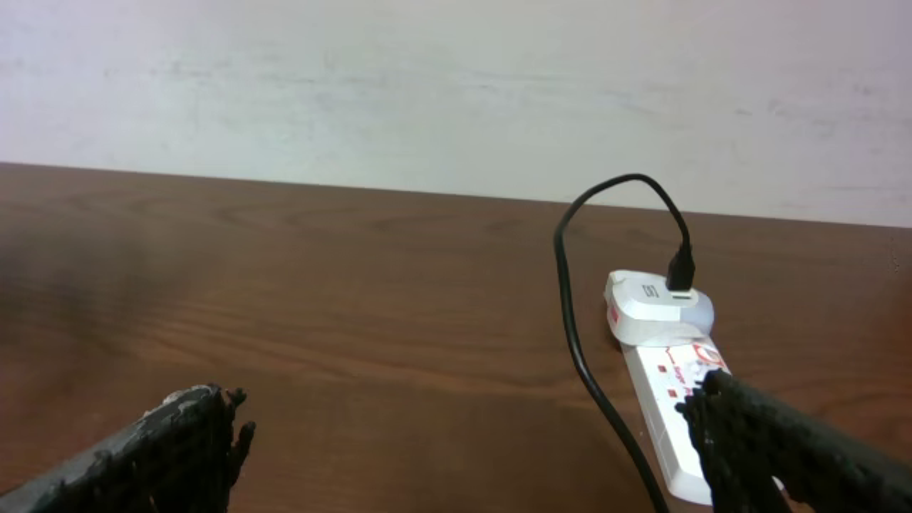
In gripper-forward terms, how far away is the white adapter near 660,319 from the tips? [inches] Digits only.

7.9

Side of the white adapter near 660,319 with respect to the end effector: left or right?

right

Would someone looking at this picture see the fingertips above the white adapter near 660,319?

no

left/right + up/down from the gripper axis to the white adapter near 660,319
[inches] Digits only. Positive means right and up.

(5.6, -4.0)

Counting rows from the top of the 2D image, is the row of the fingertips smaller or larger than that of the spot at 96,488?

smaller

